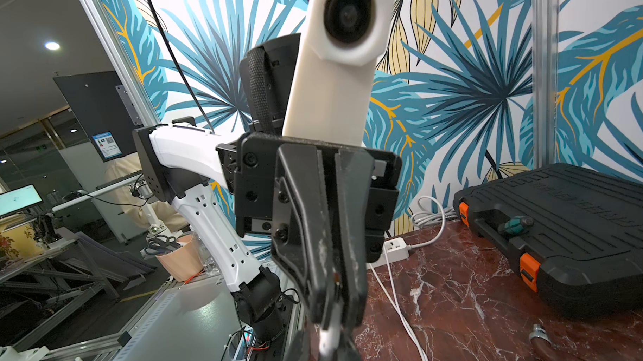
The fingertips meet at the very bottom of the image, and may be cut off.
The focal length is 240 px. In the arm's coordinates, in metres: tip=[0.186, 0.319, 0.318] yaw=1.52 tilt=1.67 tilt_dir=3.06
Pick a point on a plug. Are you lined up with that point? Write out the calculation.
Plug: pixel (330, 341)
Where the gripper would land, going straight down: (322, 342)
Gap right in the picture ≈ 0.008 m
Gap up in the picture ≈ -0.016 m
Picture right, in the arm's axes = (cos(yaw), sin(yaw)) = (cos(1.52), sin(1.52)) = (0.051, 0.999)
Picture up, in the arm's axes = (-sin(yaw), cos(yaw)) = (-0.999, 0.051)
Move = gap right × picture right + gap up × picture up = 0.008 × (0.051, 0.999) + (-0.016) × (-0.999, 0.051) = (0.016, 0.007) m
Target = tip + move = (0.186, 0.319) + (0.016, 0.007) = (0.202, 0.326) m
Distance to move = √(0.016² + 0.007²) = 0.017 m
Lined up (within 0.02 m)? 0.017 < 0.02, so yes
